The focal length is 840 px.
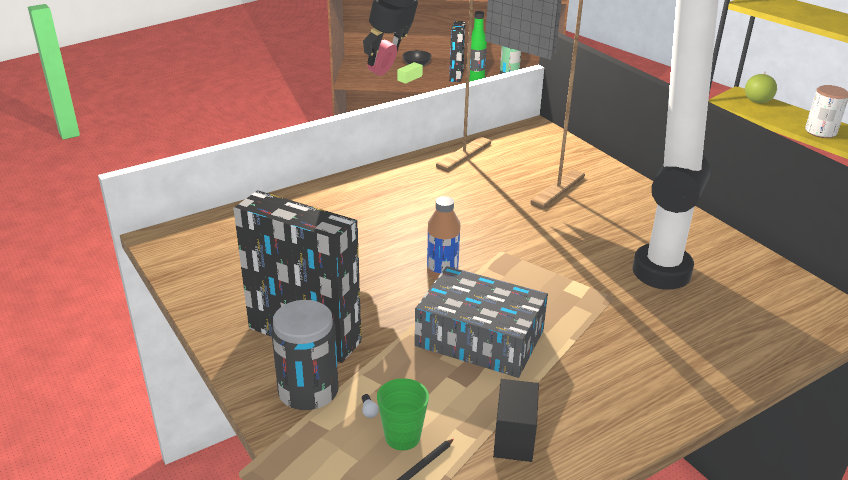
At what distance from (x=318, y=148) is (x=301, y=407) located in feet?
2.176

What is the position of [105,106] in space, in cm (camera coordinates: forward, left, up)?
(338.4, 127.8, 53.6)

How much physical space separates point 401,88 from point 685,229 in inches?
62.34

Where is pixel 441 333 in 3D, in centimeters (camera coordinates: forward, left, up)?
(124.9, -2.6, -13.9)

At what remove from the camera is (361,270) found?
145.0 cm

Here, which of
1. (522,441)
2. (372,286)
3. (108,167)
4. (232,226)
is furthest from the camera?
(108,167)

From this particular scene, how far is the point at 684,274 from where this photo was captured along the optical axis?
1.403m

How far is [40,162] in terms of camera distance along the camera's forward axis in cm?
299.1

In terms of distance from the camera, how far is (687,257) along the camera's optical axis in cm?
143.6

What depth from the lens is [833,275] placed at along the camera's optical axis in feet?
4.681

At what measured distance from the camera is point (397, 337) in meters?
1.304

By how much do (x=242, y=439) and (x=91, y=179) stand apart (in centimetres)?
202.6

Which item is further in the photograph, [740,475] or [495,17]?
[740,475]

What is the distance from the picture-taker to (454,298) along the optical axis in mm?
1266

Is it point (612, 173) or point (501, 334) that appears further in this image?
point (612, 173)

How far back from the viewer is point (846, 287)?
141.2cm

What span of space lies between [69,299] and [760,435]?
5.897 feet
